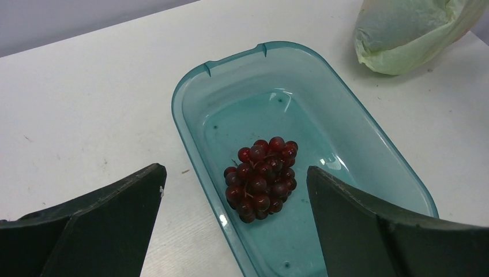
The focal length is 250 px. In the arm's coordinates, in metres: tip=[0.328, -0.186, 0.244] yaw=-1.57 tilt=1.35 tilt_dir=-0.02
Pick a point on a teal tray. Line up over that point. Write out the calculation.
Teal tray: pixel (369, 150)
Where the gripper would land: (228, 215)
Offset right in the picture ≈ 0.200 m
Offset up in the picture ≈ 0.098 m
Picture right, in the arm's axes = (cos(yaw), sin(yaw)) = (cos(-1.57), sin(-1.57)) = (0.001, -1.000)
Picture up, in the arm's axes = (-sin(yaw), cos(yaw)) = (1.000, 0.001)
Move = offset right × picture right + offset up × picture up = 0.200 × (0.001, -1.000) + 0.098 × (1.000, 0.001) = (0.098, -0.200) m
New position = tip + move = (0.328, -0.186) + (0.098, -0.200) = (0.426, -0.386) m
Length of the move = √(0.098² + (-0.200)²) = 0.223 m
Lined up before moving (within 0.02 m)? 0.223 ≥ 0.02, so no
